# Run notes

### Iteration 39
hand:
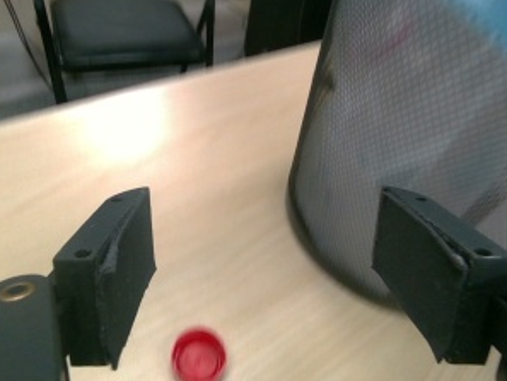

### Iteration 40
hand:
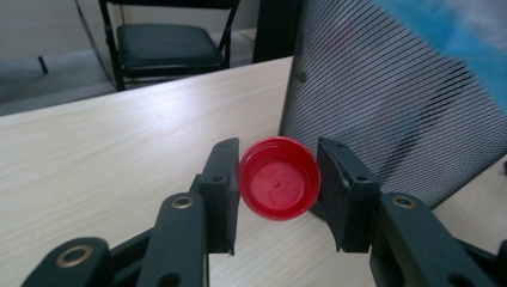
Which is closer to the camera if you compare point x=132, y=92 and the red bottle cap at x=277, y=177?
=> The red bottle cap at x=277, y=177
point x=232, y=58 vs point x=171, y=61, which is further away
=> Point x=232, y=58
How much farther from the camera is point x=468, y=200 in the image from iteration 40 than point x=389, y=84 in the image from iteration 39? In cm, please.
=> 13.6 centimetres
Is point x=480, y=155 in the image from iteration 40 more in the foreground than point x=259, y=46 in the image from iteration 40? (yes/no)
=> Yes
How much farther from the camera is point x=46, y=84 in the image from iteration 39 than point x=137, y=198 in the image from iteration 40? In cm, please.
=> 109.9 centimetres
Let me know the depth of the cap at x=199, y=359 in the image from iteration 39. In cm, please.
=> Approx. 21.9 centimetres
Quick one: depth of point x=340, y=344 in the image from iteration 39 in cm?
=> Approx. 24.7 centimetres
